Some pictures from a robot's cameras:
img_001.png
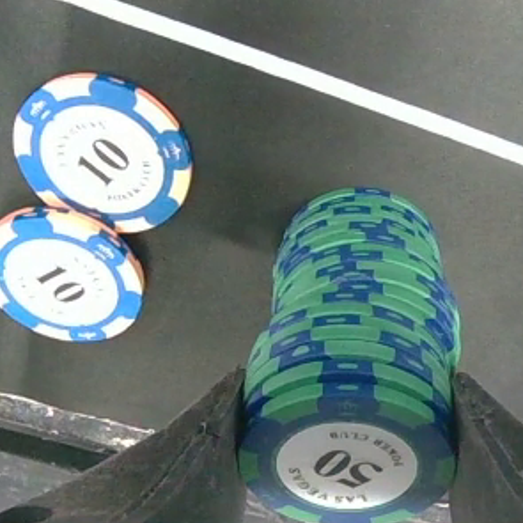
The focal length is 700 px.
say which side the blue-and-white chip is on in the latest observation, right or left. Left
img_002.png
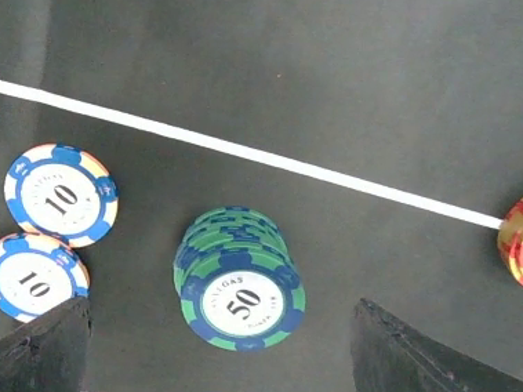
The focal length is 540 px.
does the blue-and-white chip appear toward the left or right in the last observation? Left
